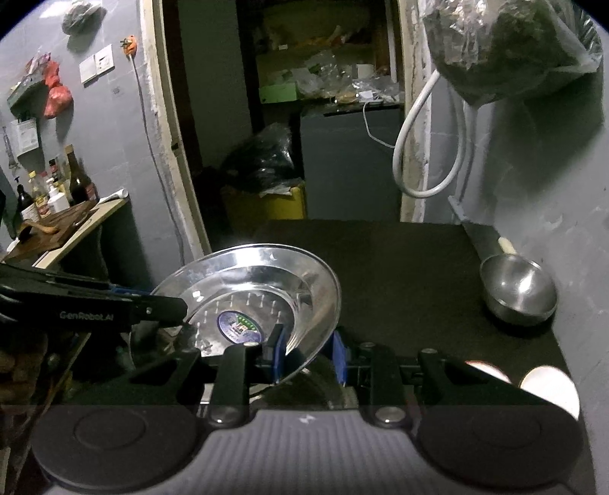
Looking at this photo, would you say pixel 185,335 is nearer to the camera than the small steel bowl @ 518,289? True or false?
True.
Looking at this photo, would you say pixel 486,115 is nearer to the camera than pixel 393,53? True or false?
True.
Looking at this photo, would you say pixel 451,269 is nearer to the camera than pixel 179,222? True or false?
True.
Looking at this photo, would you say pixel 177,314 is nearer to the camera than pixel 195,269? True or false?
True.
